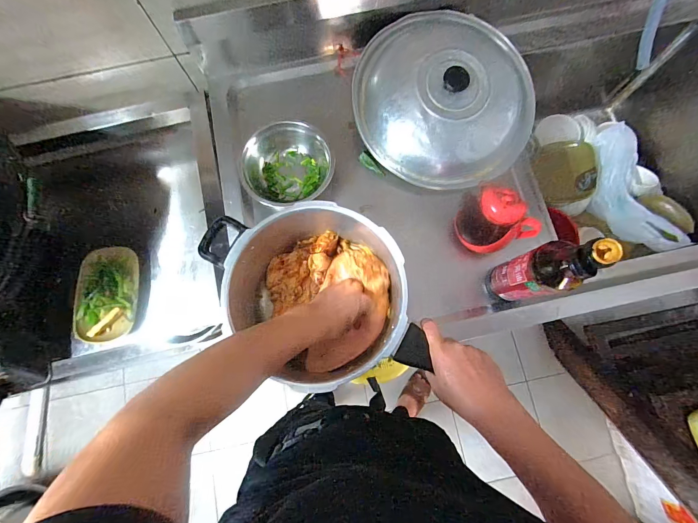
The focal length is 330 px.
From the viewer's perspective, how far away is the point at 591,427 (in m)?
1.224

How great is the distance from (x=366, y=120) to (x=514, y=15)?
17.56 inches

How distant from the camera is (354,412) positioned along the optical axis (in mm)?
433

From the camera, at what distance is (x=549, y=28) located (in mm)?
716

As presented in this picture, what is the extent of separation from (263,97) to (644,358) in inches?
50.50

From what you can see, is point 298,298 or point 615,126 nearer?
point 298,298

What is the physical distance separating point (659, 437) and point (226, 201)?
4.097ft

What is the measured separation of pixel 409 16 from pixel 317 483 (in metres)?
0.778

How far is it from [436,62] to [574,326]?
112.1 centimetres

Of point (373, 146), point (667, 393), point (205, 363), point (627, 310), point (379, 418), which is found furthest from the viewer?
point (627, 310)

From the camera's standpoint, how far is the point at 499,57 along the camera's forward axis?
589 mm

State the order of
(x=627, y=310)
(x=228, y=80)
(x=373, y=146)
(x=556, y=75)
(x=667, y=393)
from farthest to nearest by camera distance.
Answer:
(x=627, y=310)
(x=667, y=393)
(x=556, y=75)
(x=228, y=80)
(x=373, y=146)

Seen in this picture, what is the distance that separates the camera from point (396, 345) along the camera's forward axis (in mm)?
404

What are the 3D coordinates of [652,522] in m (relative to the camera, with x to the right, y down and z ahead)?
(1.033, 0.890, 1.079)

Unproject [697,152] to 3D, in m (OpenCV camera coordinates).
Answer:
(0.860, -0.269, 0.791)

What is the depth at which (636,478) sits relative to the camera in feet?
3.680

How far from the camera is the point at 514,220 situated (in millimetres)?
476

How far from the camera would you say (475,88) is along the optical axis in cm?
56.8

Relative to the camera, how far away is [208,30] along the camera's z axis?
2.128ft

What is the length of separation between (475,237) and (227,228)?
38.6 cm

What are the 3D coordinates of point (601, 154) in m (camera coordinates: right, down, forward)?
(0.668, -0.283, 0.855)

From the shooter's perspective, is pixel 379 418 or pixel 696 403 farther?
pixel 696 403

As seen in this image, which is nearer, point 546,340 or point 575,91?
point 575,91
